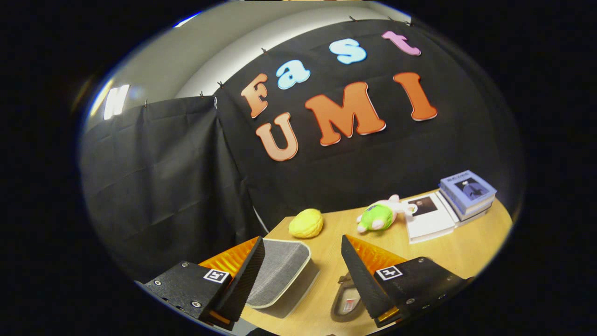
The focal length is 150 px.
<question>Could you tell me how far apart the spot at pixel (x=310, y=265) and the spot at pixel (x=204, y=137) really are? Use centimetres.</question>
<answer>Straight line: 116.7 cm.</answer>
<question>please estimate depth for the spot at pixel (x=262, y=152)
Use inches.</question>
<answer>The depth is 40.5 in.</answer>
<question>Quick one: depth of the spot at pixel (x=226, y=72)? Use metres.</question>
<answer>Roughly 1.080 m from the viewpoint.</answer>
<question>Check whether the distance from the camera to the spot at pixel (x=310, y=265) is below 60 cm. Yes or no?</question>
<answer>yes</answer>
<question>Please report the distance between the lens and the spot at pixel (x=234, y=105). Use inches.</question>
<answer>40.6 in.</answer>
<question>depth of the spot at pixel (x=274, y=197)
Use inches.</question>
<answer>Close to 43.1 in.</answer>
